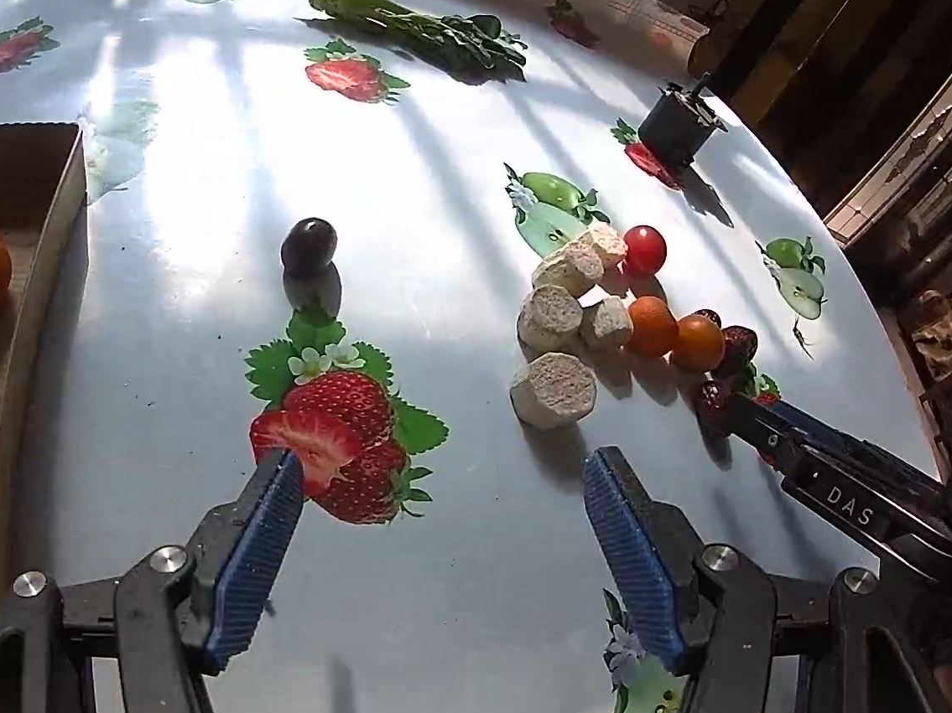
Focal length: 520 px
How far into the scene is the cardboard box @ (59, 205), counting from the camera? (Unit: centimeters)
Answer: 15.7 cm.
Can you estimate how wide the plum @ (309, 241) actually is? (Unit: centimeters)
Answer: About 2.6 cm across.
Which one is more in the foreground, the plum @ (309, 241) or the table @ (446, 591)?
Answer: The table is nearer the lens.
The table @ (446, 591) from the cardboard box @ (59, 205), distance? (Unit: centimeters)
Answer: I'd say 20.5 cm.
